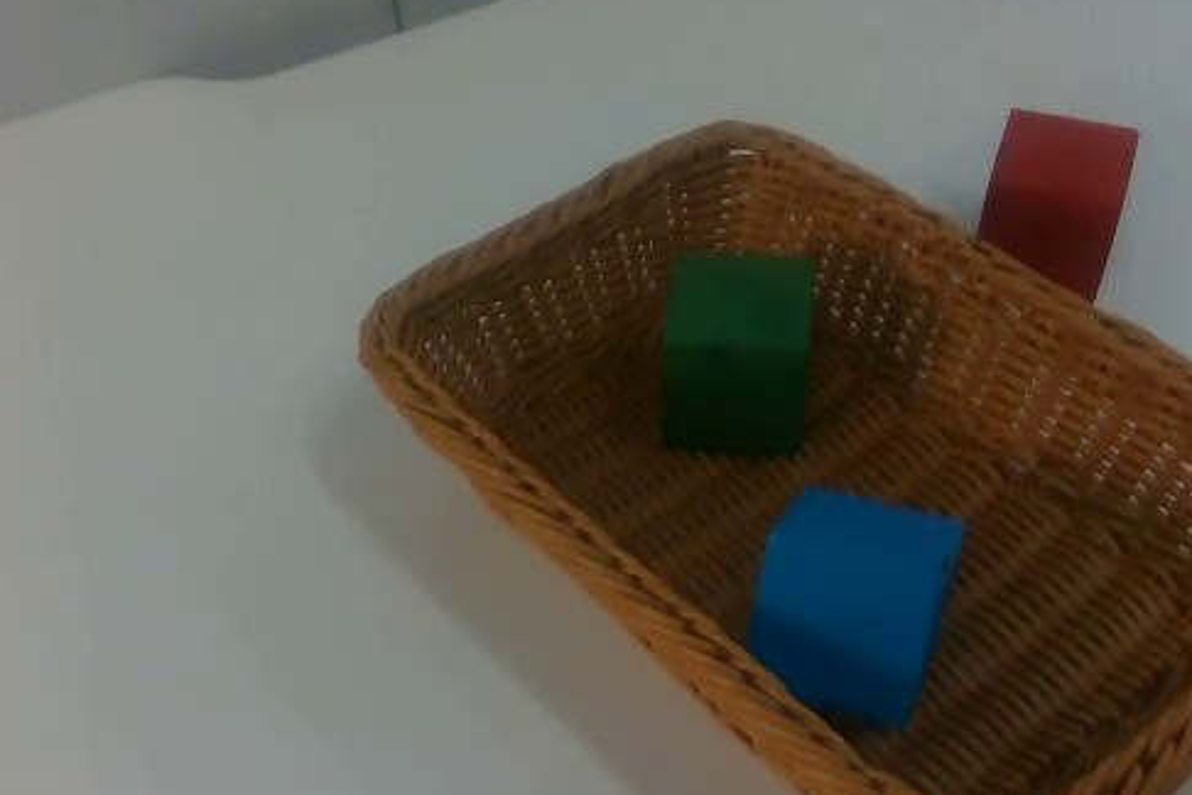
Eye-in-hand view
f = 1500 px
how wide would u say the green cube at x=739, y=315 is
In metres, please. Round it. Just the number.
0.05
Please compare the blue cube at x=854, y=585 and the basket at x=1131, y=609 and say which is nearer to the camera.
blue cube
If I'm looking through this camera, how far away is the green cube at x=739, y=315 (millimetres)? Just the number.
506
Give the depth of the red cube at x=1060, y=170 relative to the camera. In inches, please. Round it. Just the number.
22
